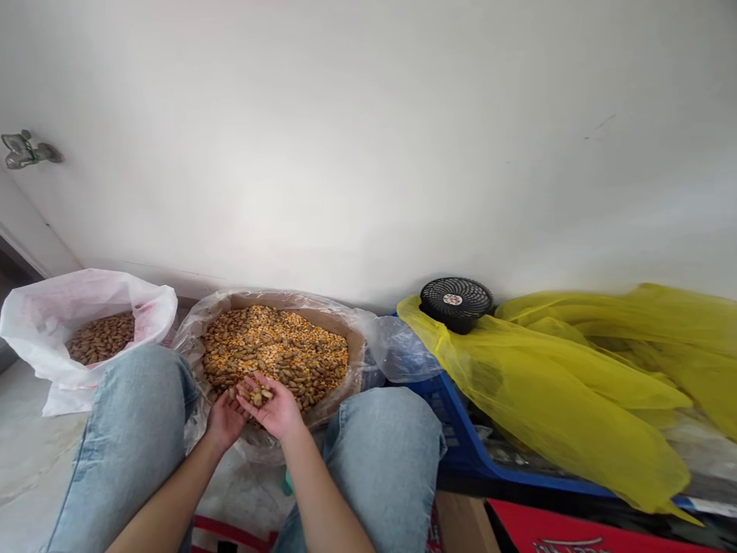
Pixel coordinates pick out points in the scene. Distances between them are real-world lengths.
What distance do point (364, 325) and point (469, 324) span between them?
23.6 centimetres

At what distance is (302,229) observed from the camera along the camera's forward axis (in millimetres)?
623

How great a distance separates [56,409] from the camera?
39.2 cm

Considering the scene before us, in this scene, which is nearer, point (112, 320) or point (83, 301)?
point (83, 301)

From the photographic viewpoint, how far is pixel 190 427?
397 mm

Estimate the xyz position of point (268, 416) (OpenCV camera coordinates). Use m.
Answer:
(-0.158, 0.315, 0.378)

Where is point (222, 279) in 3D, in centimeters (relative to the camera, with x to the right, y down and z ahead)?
(-46.2, 1.4, 69.8)

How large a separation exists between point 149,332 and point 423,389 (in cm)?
69.9

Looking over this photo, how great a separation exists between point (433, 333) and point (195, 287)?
2.357ft

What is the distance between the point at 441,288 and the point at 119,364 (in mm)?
735

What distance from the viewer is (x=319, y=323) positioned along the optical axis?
0.81m

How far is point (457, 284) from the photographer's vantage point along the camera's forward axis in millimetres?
730

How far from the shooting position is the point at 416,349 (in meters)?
0.64

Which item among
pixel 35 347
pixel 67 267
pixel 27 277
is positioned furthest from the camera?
pixel 67 267

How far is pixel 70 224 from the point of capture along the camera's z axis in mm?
416

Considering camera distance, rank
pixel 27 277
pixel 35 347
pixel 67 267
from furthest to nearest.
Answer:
1. pixel 67 267
2. pixel 27 277
3. pixel 35 347

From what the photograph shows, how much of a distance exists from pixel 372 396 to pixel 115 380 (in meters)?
0.40

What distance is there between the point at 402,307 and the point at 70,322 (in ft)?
3.28

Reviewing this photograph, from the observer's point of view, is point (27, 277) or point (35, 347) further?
point (27, 277)

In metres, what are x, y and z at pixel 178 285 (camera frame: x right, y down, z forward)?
(-0.633, 0.042, 0.676)

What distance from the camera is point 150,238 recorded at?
20.72 inches

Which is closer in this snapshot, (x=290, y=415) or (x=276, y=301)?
(x=290, y=415)

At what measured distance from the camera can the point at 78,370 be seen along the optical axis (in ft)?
0.94
